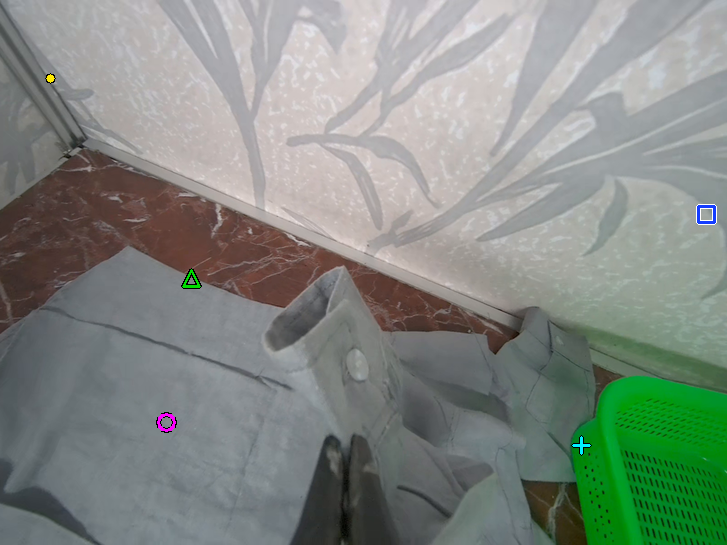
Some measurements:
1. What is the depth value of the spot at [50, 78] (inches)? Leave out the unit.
18.3
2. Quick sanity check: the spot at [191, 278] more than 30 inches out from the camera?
no
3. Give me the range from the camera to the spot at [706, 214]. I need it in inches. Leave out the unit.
12.0
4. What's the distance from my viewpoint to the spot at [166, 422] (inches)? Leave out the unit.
12.9
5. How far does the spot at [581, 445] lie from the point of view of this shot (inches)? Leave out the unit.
14.0
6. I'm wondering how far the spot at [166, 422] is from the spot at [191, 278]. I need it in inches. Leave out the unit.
7.0
